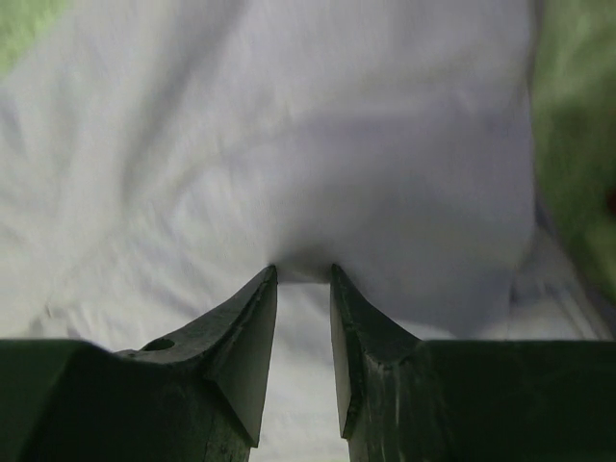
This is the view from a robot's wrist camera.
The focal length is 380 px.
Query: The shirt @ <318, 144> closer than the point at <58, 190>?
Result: yes
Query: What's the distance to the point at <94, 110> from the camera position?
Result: 14.0cm
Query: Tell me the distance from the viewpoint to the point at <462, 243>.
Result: 13.2cm
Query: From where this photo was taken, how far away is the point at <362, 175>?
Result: 13.0cm
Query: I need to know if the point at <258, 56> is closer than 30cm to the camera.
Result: yes
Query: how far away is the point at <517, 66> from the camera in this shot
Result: 11.2cm
